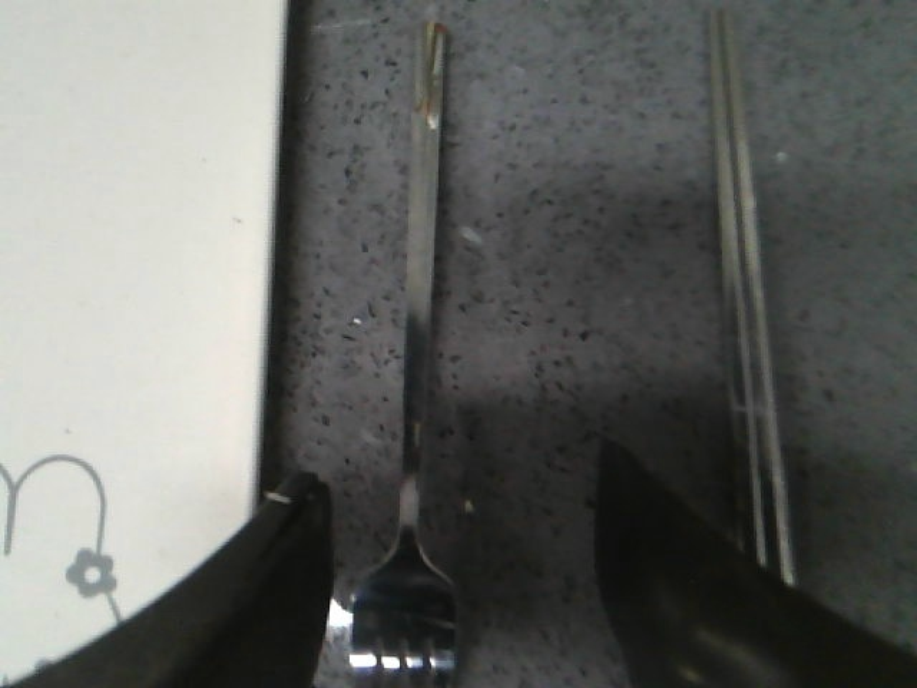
> To back off from the thin shiny metal utensil near x=762, y=500, should the gripper head right or left in the camera's view?
Left.
> If you index the photo as a matrix with rows counted from the top, does the silver fork near x=403, y=631 sit in an earlier row than the thin shiny metal utensil near x=762, y=500?
No.
> If you packed items into a bag while scanning the picture left to right, would the thin shiny metal utensil near x=762, y=500 go in after the silver fork near x=403, y=631?
Yes.
> If this photo were rotated 180 degrees, which would then sit nearer the top edge, the thin shiny metal utensil near x=762, y=500 or the silver fork near x=403, y=631?
The silver fork.
